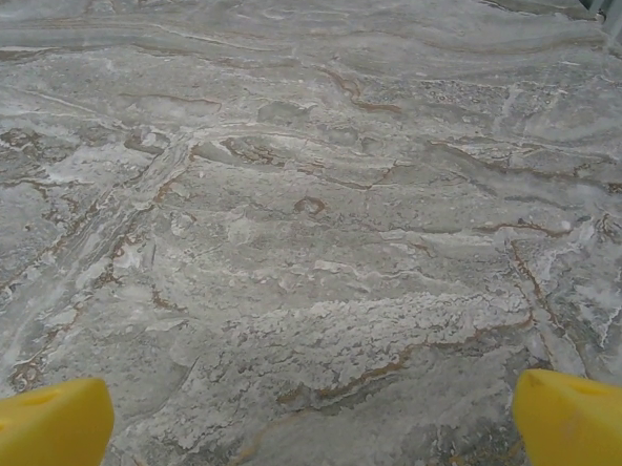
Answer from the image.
The camera sees the spot at pixel (x=464, y=173) at a depth of 21.8 cm.
Along the camera's viewing axis, the spot at pixel (x=122, y=302) is 17.0 cm out.
The vector from the spot at pixel (x=75, y=195) to the spot at pixel (x=23, y=53) has a length of 16.4 cm.
